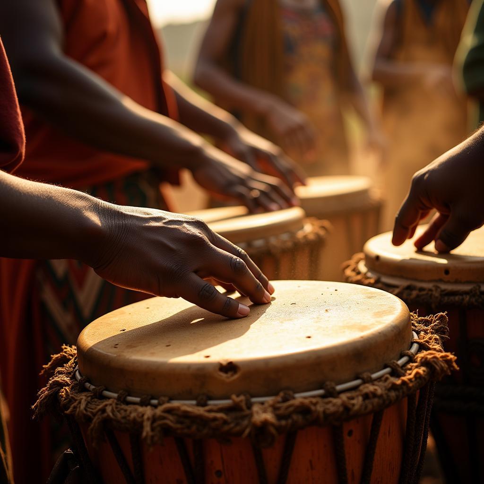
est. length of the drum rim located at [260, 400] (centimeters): 35.1
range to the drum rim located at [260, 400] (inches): 38.2
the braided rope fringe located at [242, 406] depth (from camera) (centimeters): 96.0
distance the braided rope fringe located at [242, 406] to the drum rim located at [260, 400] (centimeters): 2.3
